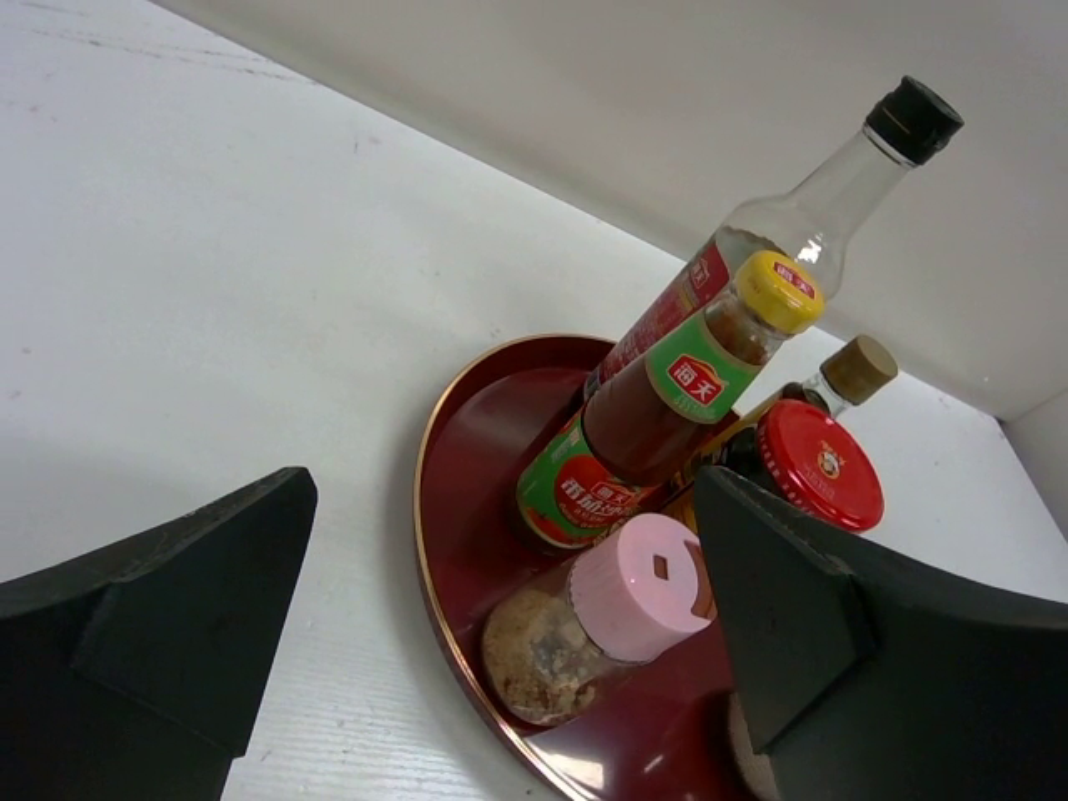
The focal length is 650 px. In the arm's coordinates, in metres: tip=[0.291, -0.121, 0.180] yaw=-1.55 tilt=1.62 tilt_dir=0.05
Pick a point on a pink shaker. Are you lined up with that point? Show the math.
Pink shaker: at (621, 609)
Where the gripper would land if lowered vertically: (308, 702)
Gap right in the picture: about 0.081 m
Gap up in the picture: about 0.015 m
Picture right, in the arm's axes = (cos(yaw), sin(yaw)) = (cos(-1.55), sin(-1.55)) = (0.021, -1.000)
Picture up, in the arm's axes = (-sin(yaw), cos(yaw)) = (1.000, 0.021)
Move = gap right * picture right + gap up * picture up = 0.081 * (0.021, -1.000) + 0.015 * (1.000, 0.021) = (0.017, -0.081) m
Goal = tip + move = (0.291, -0.121) + (0.017, -0.081) = (0.308, -0.202) m
Length of the move = sqrt(0.017^2 + (-0.081)^2) = 0.083 m
Lined up (within 0.02 m)? 0.083 >= 0.02, so no
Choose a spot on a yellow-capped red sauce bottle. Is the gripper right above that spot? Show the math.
Yellow-capped red sauce bottle: at (668, 409)
Where the gripper would land if lowered vertically: (308, 702)
Gap right in the picture: about 0.091 m
Gap up in the picture: about 0.090 m
Picture right, in the arm's axes = (cos(yaw), sin(yaw)) = (cos(-1.55), sin(-1.55)) = (0.021, -1.000)
Picture up, in the arm's axes = (-sin(yaw), cos(yaw)) = (1.000, 0.021)
Move = gap right * picture right + gap up * picture up = 0.091 * (0.021, -1.000) + 0.090 * (1.000, 0.021) = (0.092, -0.089) m
Goal = tip + move = (0.291, -0.121) + (0.092, -0.089) = (0.383, -0.210) m
Length of the move = sqrt(0.092^2 + (-0.089)^2) = 0.128 m
Lined up (within 0.02 m)? 0.128 >= 0.02, so no
